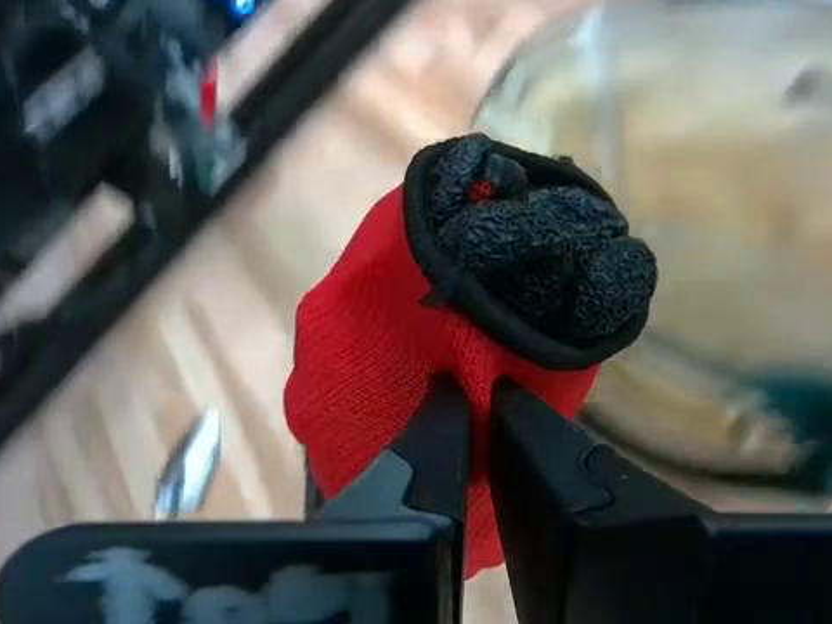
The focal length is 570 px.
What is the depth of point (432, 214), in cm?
10.7
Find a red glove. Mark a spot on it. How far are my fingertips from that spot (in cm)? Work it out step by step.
Where the fingertips would meet: pixel (487, 406), depth ≈ 10.9 cm
Red glove: pixel (487, 285), depth ≈ 10.3 cm
Ahead = object depth − fingertip depth = 10.3 − 10.9 = -0.6 cm
Right of the fingertips ≈ 0.0 cm
Down from the fingertips ≈ -2.3 cm
Distance = √(ahead² + right² + down²) = √((-0.6)² + 0.0² + (-2.3)²) = 2.4 cm
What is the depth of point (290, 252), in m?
0.45
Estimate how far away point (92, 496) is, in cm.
45.7
